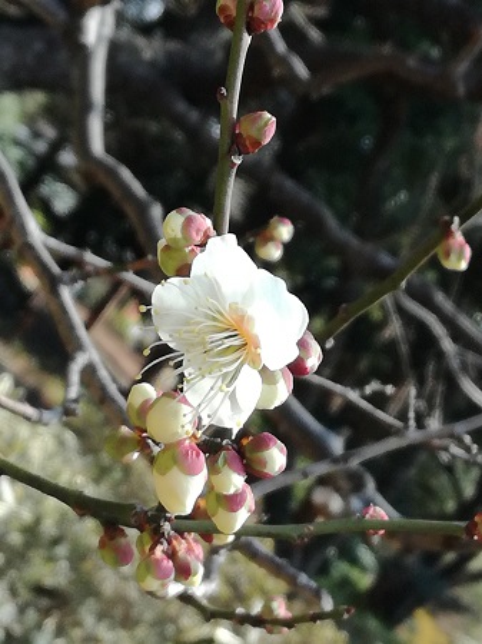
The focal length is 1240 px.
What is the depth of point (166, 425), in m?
0.154
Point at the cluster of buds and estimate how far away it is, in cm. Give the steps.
Location: (200, 467)
Edge pixels: (128, 414), (275, 475)
Size in the image = sqrt((275 - 128)^2 + (475 - 414)^2) = 159 px
Real size: about 2.0 cm
Depth = focal length * real size / size in the image = 1240 * 2.0 / 159 = 15.6 cm
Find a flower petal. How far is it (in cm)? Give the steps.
Location: (276, 319)
Edge pixels: (266, 271), (283, 365)
Size in the image = sqrt((283 - 266)^2 + (365 - 271)^2) = 96 px
Real size: about 1.2 cm
Depth = focal length * real size / size in the image = 1240 * 1.2 / 96 = 15.5 cm
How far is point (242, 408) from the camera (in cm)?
15.9
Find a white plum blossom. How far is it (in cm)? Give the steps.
Location: (226, 329)
Edge pixels: (225, 235), (229, 427)
Size in the image = sqrt((229 - 225)^2 + (427 - 235)^2) = 192 px
Real size: about 2.5 cm
Depth = focal length * real size / size in the image = 1240 * 2.5 / 192 = 16.1 cm
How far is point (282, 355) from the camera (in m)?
0.155
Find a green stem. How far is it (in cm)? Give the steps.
Location: (331, 528)
Edge pixels: (173, 528), (462, 525)
Size in the image = sqrt((462 - 173)^2 + (528 - 525)^2) = 289 px
Real size: about 3.9 cm
Depth = focal length * real size / size in the image = 1240 * 3.9 / 289 = 16.7 cm
